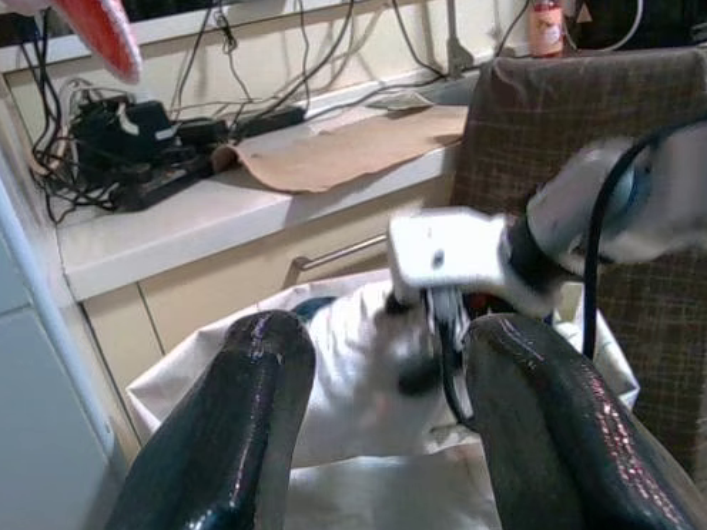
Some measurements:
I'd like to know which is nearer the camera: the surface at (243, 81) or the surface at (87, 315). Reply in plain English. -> The surface at (87, 315) is closer to the camera.
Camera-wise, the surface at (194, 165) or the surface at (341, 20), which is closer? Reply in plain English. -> Going with the surface at (194, 165).
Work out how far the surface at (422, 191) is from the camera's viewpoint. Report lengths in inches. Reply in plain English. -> Roughly 30.5 inches from the viewpoint.
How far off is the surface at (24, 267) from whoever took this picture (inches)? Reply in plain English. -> That's 12.9 inches.
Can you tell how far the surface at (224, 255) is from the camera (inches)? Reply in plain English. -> 25.8 inches or so.
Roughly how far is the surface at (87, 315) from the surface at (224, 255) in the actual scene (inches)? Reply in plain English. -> They're about 6.3 inches apart.
